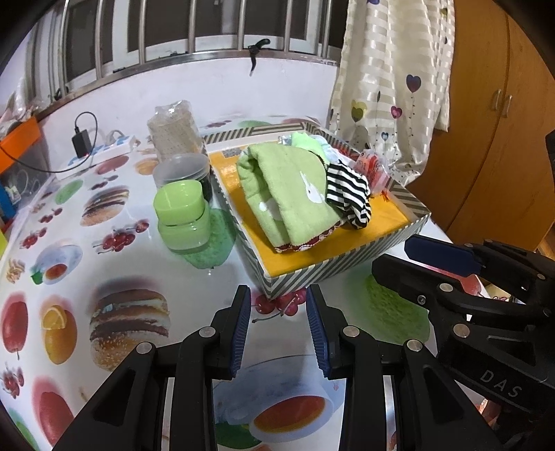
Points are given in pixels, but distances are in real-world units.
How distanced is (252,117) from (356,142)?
40.5 centimetres

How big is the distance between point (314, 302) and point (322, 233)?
9.6 centimetres

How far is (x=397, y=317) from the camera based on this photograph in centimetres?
16.5

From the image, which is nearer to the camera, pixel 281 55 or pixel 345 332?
pixel 345 332

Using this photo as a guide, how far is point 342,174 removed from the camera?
21.3 centimetres

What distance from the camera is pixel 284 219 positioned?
171mm

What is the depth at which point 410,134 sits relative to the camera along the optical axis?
571 millimetres

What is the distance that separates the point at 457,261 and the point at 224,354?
14.0cm

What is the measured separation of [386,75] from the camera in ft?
1.612

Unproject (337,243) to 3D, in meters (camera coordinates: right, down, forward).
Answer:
(0.065, 0.008, 0.222)

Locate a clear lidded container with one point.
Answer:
[182,170]

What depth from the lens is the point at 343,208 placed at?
8.77 inches

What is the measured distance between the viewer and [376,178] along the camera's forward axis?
260 millimetres

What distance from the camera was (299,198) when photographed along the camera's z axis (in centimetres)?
18.3

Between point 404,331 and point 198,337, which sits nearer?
point 198,337

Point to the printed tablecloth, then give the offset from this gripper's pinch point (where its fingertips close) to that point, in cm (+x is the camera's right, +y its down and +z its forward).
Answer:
(114, 239), offset (-20.0, -3.0, 7.9)

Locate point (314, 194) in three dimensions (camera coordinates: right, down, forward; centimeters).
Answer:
(3.7, -4.0, 20.6)

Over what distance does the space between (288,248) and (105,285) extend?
19.8 centimetres
